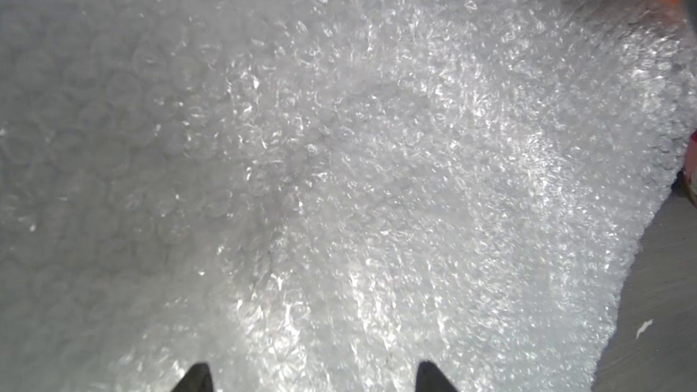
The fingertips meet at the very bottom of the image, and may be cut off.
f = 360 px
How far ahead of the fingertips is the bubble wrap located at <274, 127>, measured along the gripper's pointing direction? 75 mm
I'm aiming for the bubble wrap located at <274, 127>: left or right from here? left
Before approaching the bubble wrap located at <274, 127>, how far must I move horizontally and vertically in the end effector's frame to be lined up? left 10 mm and up 44 mm
